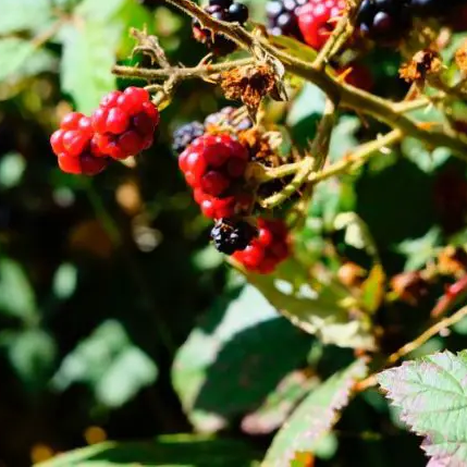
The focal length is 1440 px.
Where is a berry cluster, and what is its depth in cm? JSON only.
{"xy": [106, 133], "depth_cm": 29.7}
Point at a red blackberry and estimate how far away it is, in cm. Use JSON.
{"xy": [214, 164], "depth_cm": 29.8}
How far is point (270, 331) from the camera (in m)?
0.407
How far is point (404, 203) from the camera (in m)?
0.408
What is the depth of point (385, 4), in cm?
32.4
